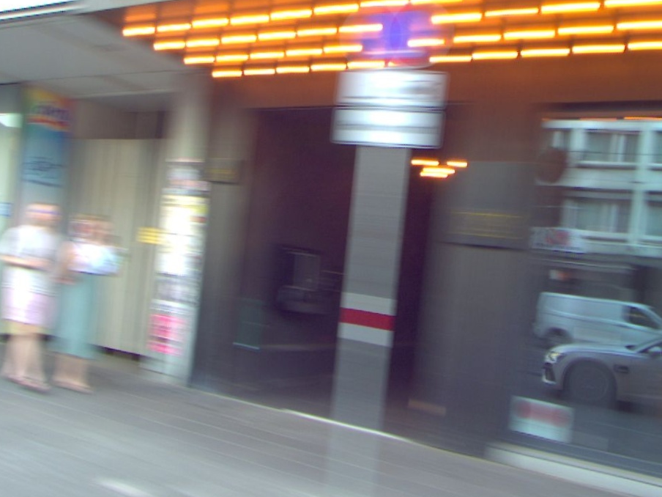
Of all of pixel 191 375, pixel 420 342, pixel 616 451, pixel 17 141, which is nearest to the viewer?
pixel 616 451

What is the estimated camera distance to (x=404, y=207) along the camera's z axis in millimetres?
11500

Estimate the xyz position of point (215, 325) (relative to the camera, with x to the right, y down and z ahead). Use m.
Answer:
(-1.26, 0.82, 7.91)

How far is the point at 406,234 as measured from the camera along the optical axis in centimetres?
1154

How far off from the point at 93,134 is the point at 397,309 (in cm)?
534

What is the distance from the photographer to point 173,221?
837 cm

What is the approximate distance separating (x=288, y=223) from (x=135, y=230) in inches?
92.0

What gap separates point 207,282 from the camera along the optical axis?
7.97 metres

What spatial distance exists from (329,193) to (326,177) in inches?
8.4

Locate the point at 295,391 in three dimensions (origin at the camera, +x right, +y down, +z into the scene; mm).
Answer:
(-425, 1673, 8668)

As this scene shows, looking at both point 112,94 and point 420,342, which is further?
point 420,342

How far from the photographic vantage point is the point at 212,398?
25.4 feet

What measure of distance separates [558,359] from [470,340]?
0.83 meters

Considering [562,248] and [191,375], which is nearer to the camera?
[562,248]

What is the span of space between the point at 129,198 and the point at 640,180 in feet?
21.7

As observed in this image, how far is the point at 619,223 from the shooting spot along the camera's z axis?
5.88 meters

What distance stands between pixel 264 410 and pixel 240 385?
73cm

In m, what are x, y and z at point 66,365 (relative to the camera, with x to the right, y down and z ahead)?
(-2.73, 1.17, 7.48)

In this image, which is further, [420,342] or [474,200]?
[420,342]

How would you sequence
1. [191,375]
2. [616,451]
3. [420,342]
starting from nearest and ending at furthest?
[616,451], [191,375], [420,342]

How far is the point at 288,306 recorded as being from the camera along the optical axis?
856cm

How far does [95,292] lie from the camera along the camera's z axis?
762 cm

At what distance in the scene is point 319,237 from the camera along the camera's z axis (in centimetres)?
943
